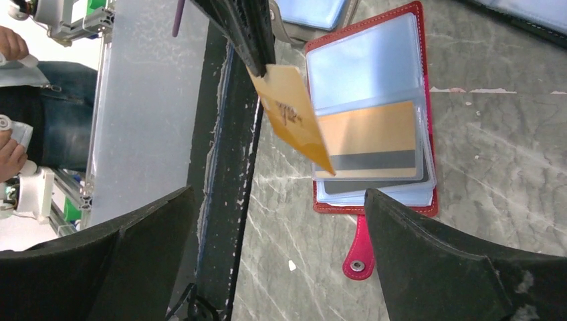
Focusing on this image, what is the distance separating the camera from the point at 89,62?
38.32 inches

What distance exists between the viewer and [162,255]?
0.370 feet

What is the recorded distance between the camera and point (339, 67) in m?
0.245

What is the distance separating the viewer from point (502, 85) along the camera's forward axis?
182mm

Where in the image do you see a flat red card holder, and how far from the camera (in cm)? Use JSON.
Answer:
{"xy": [371, 120], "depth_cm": 22.5}

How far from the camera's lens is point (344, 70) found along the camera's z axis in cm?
24.2

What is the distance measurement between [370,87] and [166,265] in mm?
187

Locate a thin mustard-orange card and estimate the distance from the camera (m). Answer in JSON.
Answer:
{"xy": [291, 114], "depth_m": 0.145}

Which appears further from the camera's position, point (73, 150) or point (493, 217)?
point (73, 150)

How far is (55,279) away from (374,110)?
209 mm

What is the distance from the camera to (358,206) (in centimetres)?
23.4

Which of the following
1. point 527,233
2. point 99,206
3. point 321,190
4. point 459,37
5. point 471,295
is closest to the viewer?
point 471,295

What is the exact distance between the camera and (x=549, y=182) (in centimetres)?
16.5

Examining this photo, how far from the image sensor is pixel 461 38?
0.198m

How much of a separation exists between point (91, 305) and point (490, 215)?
0.209m

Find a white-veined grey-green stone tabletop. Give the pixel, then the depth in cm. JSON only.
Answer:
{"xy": [508, 174], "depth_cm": 17.7}

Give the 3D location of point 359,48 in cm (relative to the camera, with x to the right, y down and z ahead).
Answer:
(5.7, -8.9, 23.3)

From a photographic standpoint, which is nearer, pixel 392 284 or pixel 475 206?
pixel 392 284

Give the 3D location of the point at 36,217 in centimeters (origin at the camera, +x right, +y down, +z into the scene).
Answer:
(-72.7, 16.7, 82.7)

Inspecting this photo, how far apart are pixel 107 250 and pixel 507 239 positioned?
20.9cm
